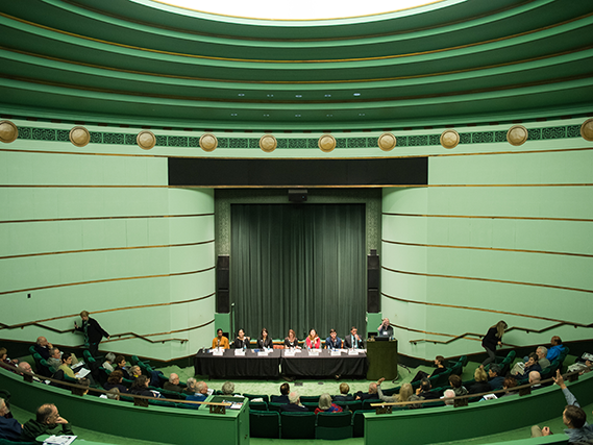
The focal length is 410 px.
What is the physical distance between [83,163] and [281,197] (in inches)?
186

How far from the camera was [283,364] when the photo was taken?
883cm

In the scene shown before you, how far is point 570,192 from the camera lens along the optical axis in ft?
27.2

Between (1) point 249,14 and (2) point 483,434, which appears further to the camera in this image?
(1) point 249,14

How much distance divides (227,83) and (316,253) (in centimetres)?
524

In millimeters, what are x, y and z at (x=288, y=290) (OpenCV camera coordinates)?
(-234, 1895, 11366)

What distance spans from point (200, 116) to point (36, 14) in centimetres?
408

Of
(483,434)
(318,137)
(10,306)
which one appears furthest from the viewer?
(318,137)

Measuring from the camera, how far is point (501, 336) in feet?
28.6

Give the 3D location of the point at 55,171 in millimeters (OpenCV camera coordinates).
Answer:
(-5112, -1085, 8579)

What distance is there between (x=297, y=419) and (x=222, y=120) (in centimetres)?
704

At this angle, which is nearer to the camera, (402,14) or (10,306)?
(402,14)

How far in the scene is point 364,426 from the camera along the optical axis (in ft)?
16.9

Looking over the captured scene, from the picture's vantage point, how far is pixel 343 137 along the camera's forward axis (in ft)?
33.0

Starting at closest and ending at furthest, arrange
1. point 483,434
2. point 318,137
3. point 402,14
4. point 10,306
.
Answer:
1. point 483,434
2. point 402,14
3. point 10,306
4. point 318,137

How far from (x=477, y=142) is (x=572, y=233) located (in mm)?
2703

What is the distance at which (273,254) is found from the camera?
37.1ft

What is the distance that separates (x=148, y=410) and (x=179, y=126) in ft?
21.9

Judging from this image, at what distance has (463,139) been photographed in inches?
368

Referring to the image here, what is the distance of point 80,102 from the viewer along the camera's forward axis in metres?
8.18

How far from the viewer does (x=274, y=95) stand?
27.7ft

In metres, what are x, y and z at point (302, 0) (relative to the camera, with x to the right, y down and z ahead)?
(0.10, -3.68, 6.73)

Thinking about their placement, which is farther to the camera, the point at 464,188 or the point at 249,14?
the point at 464,188
